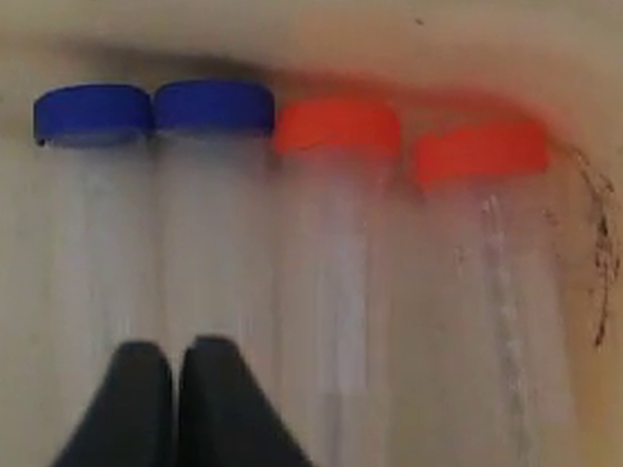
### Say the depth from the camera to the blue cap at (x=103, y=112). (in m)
0.311 m

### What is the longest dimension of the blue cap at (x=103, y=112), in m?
0.033 m

